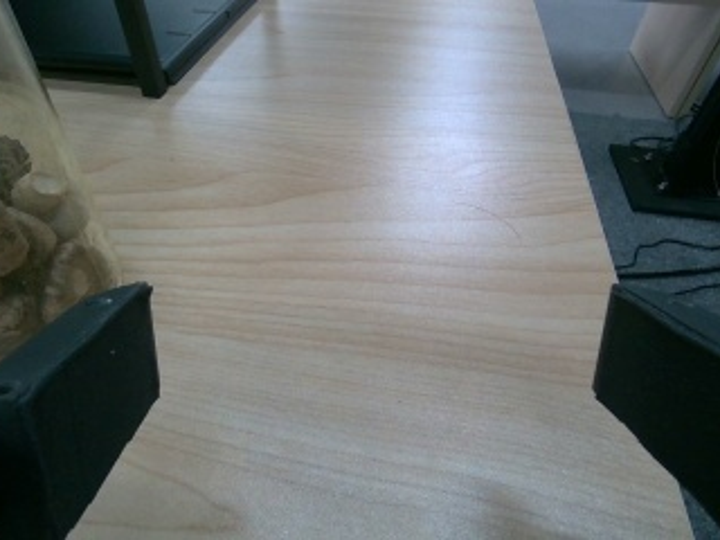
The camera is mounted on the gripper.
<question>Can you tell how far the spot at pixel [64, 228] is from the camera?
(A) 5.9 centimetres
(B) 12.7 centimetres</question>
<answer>B</answer>
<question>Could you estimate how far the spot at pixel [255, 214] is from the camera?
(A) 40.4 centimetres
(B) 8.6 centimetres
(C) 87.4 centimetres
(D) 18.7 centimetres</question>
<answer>D</answer>
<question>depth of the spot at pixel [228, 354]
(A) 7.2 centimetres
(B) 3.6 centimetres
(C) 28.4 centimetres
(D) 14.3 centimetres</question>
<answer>D</answer>
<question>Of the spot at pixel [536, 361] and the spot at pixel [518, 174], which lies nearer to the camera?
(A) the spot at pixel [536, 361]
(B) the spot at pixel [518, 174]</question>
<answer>A</answer>
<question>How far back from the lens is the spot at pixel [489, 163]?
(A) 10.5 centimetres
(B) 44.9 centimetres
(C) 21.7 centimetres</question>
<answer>C</answer>
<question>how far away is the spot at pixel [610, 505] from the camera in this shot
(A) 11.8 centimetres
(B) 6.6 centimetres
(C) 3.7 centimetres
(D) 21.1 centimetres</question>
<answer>A</answer>
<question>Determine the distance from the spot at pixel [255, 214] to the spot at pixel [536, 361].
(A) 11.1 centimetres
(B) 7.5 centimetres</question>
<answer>A</answer>
